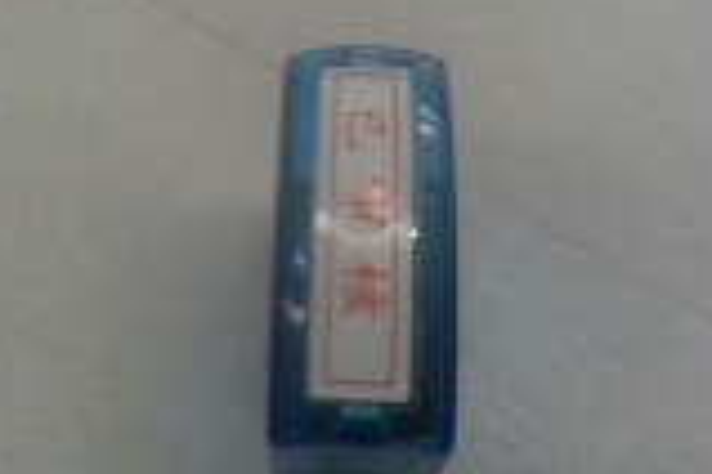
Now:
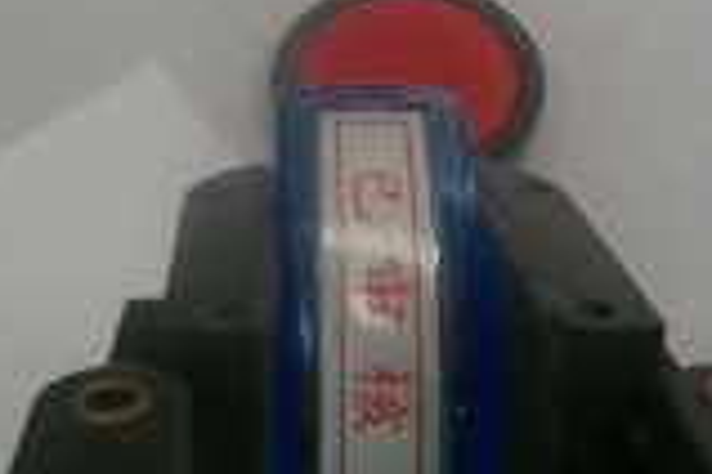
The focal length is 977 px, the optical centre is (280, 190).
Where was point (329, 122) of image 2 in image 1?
moved
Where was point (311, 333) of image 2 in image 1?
moved
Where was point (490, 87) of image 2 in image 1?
out of view
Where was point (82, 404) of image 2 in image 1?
on the gripper
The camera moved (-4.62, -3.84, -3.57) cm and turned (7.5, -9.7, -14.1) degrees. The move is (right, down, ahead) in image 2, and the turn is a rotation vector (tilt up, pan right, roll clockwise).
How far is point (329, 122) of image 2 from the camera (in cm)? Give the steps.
In image 1: it moved, so can't triangulate
Estimated depth ≈ 10.0 cm
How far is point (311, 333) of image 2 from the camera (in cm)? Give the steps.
In image 1: it moved, so can't triangulate
Estimated depth ≈ 8.9 cm
